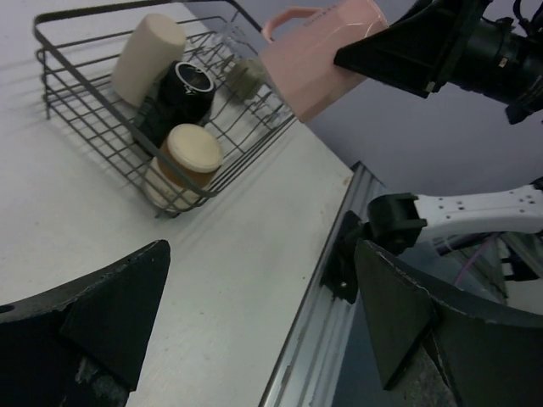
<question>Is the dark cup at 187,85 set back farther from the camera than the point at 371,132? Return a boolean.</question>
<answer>False</answer>
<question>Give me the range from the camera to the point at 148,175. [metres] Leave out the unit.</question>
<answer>0.382</answer>
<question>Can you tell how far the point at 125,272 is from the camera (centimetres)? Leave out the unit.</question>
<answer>11.3</answer>
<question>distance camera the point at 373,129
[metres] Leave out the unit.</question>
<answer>0.762</answer>
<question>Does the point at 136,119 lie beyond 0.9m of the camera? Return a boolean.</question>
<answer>False</answer>
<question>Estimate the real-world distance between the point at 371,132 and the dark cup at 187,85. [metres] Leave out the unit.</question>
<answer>0.514</answer>
